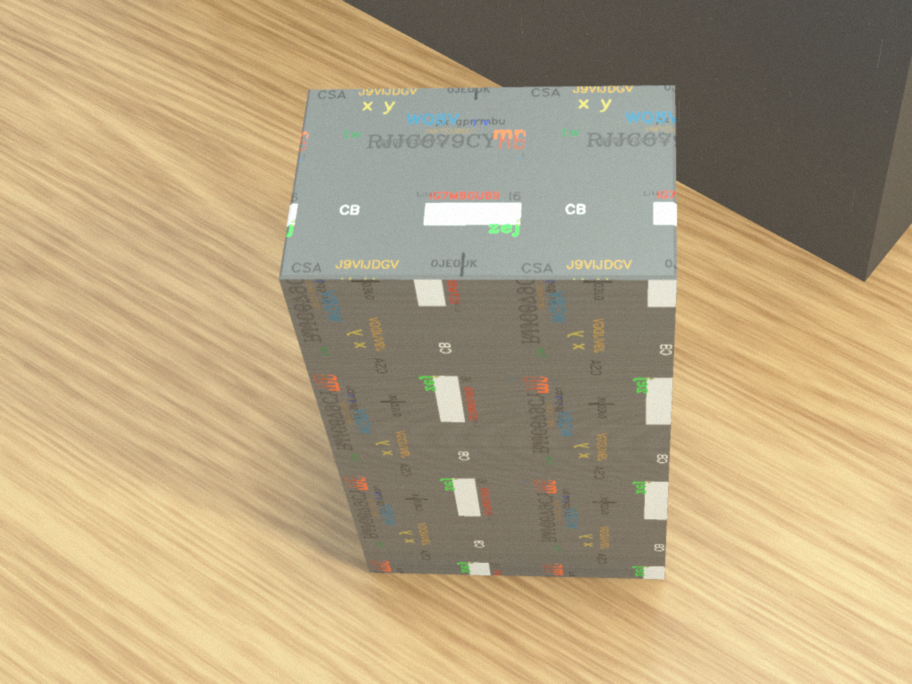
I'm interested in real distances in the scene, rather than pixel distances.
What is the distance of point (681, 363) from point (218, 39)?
24.7 centimetres

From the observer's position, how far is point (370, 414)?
44.2 centimetres

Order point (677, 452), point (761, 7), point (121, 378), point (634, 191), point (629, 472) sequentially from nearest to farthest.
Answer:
point (634, 191), point (629, 472), point (761, 7), point (677, 452), point (121, 378)

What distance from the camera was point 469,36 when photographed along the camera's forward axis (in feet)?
2.070

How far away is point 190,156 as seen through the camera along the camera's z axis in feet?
2.087

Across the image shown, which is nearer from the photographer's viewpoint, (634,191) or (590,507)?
(634,191)

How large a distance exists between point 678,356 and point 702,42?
0.356 feet

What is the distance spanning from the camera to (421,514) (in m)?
0.490

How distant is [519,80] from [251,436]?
180 mm

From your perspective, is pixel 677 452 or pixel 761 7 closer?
pixel 761 7

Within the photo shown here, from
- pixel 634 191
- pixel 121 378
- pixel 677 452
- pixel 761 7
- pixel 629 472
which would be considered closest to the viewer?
pixel 634 191

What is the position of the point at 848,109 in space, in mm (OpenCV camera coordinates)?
(125, -74, 514)

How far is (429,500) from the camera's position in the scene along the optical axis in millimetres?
483

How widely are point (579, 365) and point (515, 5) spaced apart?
0.733ft

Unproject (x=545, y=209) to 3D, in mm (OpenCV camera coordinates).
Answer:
(22, -32, 395)

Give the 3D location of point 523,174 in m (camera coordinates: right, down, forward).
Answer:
(0.017, -0.042, 0.401)

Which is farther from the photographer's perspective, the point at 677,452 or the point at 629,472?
the point at 677,452

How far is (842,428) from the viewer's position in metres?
0.543

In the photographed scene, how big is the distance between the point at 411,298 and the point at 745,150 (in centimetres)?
21.3

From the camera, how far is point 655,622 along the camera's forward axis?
20.08 inches

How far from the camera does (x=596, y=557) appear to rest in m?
0.508

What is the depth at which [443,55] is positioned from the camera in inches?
25.74

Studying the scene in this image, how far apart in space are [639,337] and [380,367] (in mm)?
69
